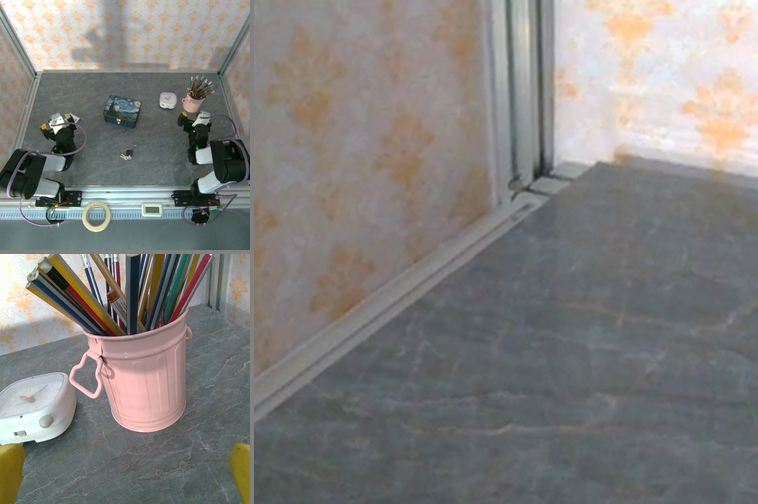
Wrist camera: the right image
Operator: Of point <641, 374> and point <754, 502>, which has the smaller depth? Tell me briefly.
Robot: Should be point <754, 502>.
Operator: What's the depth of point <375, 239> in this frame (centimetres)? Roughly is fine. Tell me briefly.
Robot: Point <375, 239> sits about 49 centimeters away.
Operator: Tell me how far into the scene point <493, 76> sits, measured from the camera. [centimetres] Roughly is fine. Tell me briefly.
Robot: Maybe 56 centimeters.
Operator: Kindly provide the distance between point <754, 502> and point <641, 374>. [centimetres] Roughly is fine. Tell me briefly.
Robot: Estimated: 8 centimeters.
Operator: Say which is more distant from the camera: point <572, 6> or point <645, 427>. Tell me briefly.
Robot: I think point <572, 6>.
